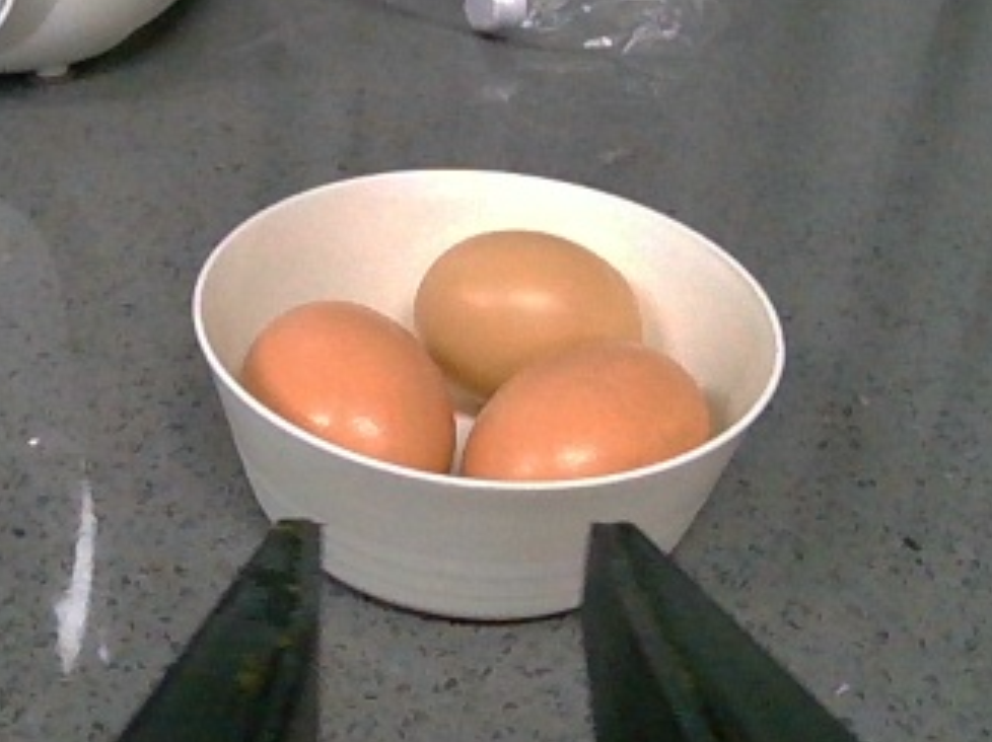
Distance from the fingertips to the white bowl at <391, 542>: 12.5 cm.
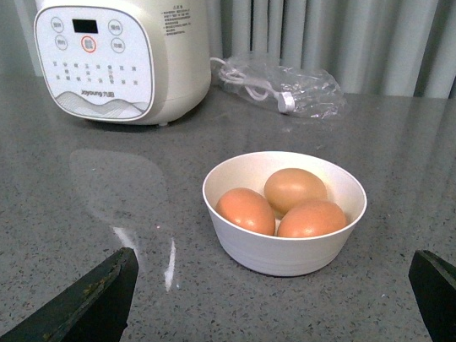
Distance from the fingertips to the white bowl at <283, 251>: 11.4 cm.
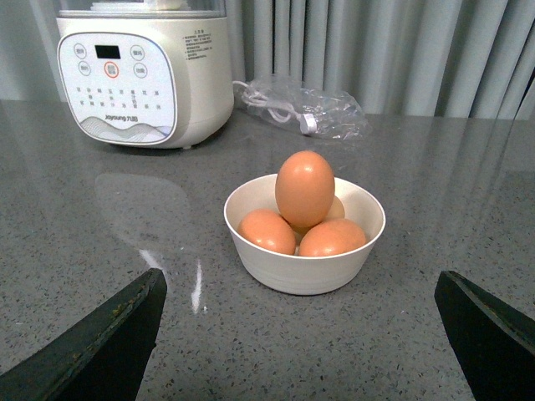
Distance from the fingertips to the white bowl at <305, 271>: 11.7 cm.
